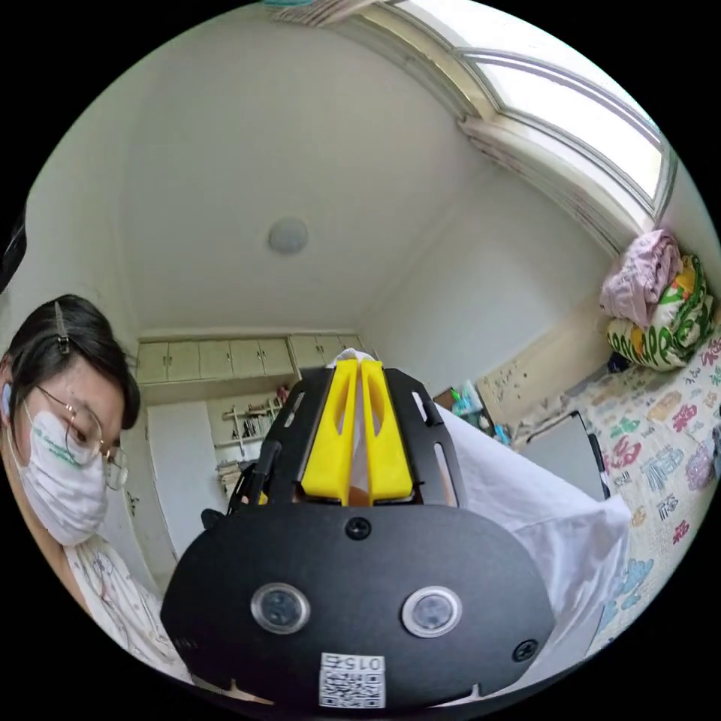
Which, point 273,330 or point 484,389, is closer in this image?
point 484,389

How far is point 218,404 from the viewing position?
374.1 cm

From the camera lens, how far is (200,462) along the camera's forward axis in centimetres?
299.5

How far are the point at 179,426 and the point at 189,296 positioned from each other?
245.0cm

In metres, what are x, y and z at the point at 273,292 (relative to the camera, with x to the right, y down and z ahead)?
(-1.485, -1.263, 3.260)

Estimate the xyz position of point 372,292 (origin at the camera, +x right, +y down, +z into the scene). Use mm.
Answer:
(211, -1513, 4106)

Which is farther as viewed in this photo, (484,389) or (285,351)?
(285,351)

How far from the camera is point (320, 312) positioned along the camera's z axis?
4.143 metres

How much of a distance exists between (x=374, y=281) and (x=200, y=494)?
5069mm

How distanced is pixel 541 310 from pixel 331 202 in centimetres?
314.4

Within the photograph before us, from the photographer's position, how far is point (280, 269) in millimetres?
2938

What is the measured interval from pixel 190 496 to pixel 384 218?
558.3cm

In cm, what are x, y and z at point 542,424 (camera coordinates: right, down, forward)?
(196.0, 61.2, 175.2)

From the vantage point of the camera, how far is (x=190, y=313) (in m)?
2.871

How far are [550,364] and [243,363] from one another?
4.964 meters

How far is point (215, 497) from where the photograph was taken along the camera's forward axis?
277.1 centimetres

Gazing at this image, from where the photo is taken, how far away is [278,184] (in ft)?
5.988

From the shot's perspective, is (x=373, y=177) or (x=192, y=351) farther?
(x=192, y=351)

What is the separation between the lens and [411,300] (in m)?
3.905

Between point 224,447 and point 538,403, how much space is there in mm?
5202

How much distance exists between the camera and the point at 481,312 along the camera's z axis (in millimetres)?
2911
